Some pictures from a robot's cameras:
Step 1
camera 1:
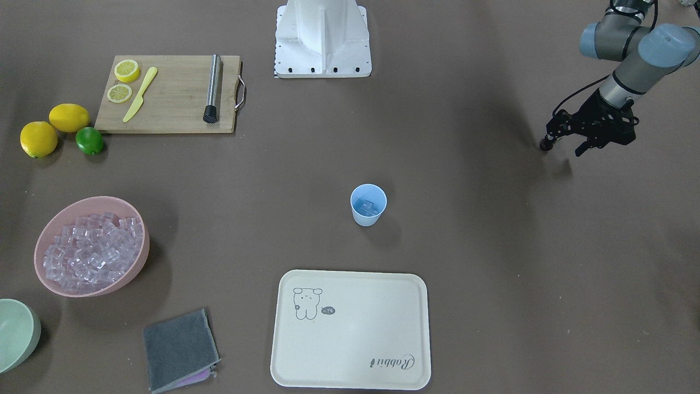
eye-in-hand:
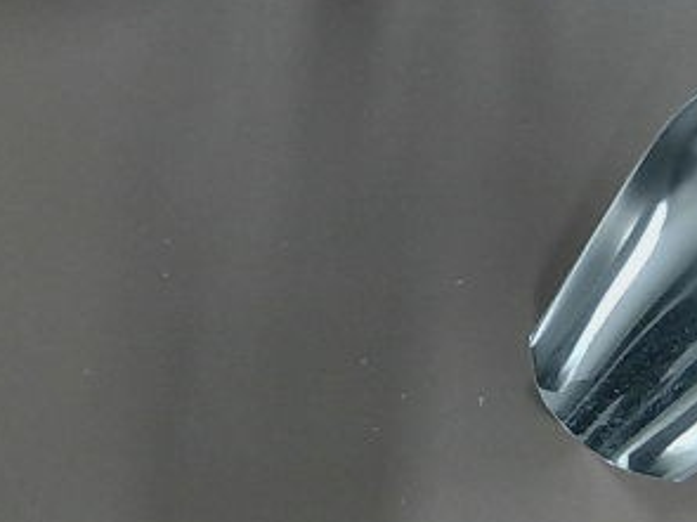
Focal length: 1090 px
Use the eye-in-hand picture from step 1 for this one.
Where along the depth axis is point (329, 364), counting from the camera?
38.9 cm
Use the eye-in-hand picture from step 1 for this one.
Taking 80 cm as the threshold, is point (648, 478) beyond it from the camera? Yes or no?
No
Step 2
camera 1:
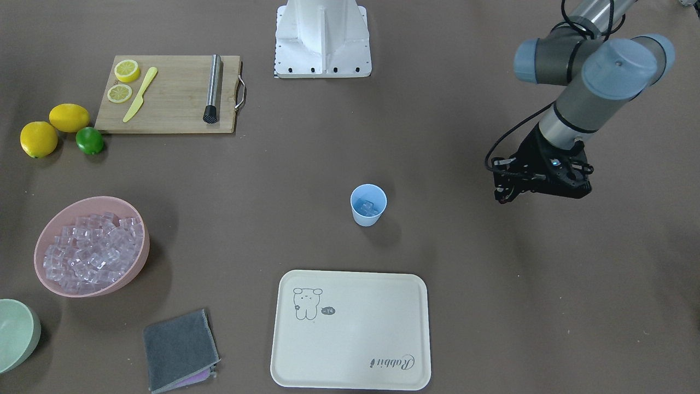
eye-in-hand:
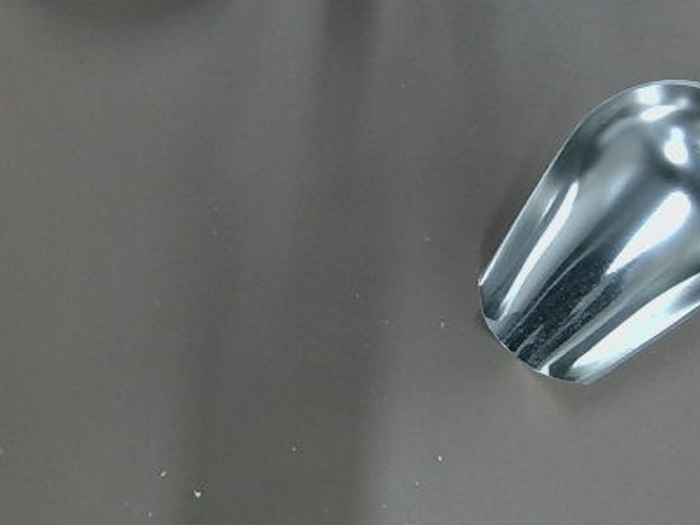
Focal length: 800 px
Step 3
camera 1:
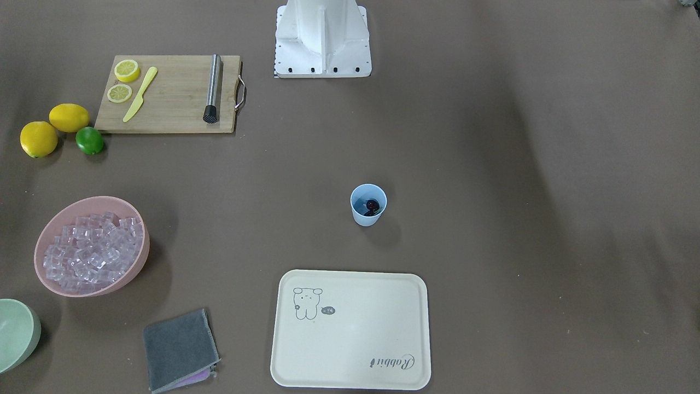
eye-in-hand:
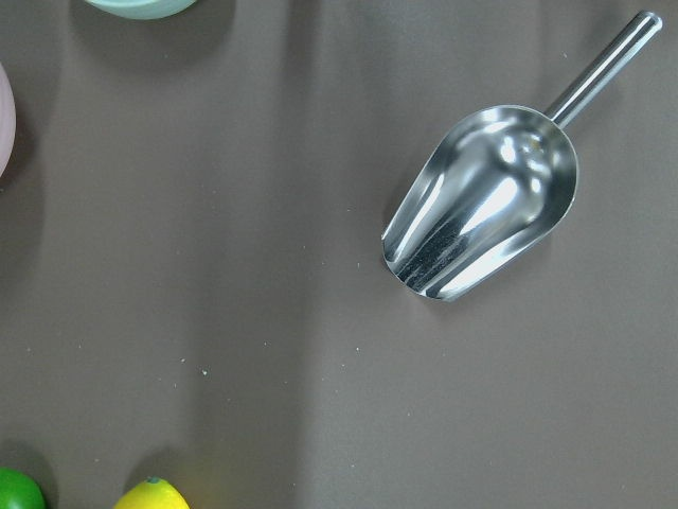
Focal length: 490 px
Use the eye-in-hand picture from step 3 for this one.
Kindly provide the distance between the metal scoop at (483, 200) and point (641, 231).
12.7 cm
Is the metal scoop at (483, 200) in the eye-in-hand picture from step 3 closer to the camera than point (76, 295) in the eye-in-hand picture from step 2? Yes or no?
Yes
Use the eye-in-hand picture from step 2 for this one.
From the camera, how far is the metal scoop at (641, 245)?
35.4 cm
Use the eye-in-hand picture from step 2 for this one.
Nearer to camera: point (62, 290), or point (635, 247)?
Point (635, 247)
